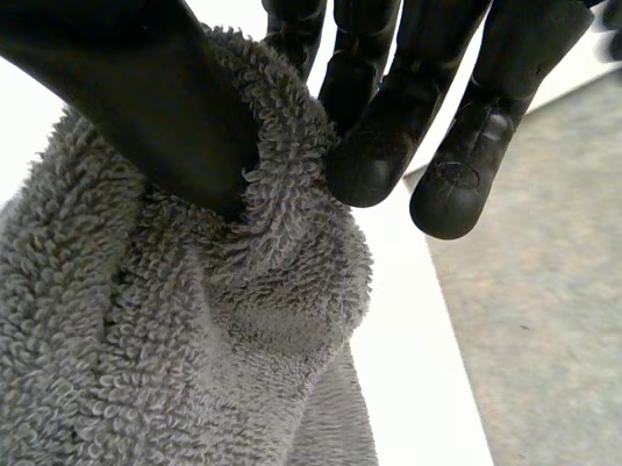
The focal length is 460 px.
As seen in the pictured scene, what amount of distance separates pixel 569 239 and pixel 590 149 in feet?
0.529

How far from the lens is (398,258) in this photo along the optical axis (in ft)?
2.028

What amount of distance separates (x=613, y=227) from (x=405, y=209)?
0.301m

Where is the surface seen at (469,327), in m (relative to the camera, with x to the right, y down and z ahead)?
(0.244, 0.146, 0.709)

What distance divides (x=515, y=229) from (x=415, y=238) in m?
0.158

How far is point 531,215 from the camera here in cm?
73.5

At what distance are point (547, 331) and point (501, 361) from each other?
75 mm

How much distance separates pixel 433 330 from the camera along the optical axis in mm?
622

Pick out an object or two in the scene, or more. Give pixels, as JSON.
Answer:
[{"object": "towel", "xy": [167, 407]}]

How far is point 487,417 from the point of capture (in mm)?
633

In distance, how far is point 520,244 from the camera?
2.375 ft

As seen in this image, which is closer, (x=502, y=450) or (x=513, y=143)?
(x=502, y=450)

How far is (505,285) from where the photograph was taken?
2.321ft

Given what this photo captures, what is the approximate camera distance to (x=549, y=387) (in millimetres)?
609

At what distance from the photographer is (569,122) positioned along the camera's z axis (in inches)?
30.40

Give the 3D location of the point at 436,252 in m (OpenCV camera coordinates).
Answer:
(0.218, 0.035, 0.803)
